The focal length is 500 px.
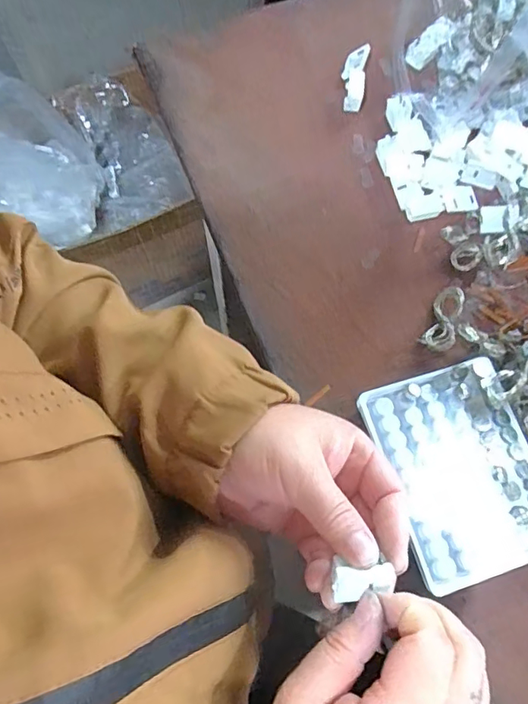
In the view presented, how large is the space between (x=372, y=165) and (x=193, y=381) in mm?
255

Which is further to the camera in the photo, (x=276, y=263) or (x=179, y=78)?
(x=179, y=78)

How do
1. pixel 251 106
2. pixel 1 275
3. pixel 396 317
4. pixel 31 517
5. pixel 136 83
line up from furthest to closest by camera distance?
pixel 136 83 → pixel 251 106 → pixel 396 317 → pixel 1 275 → pixel 31 517

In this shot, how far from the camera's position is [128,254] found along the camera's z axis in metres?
0.936

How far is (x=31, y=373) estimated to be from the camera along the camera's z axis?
8.98 inches

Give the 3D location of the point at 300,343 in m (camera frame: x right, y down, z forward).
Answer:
(0.027, -0.006, 0.365)

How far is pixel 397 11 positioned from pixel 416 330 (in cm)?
26.8

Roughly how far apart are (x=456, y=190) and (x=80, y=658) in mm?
383

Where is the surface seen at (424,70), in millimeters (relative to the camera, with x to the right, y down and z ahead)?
(136, -236, 441)

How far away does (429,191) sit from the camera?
15.37 inches

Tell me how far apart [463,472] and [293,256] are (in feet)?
0.642

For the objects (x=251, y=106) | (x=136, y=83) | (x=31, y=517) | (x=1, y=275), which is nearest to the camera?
(x=31, y=517)

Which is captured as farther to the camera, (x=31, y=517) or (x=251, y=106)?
(x=251, y=106)

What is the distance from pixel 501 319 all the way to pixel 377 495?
7.49 inches

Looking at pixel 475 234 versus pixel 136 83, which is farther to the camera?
pixel 136 83

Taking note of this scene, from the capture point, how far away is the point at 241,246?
0.387 m

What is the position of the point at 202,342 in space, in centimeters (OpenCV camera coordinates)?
(-3.2, -0.4, 27.2)

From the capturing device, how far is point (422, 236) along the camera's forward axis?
386 mm

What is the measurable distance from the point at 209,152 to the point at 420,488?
301mm

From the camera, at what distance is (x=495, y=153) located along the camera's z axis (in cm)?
38.2

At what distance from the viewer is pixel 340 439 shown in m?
0.251

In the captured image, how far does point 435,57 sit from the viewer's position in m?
0.437

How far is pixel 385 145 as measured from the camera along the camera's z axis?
400mm
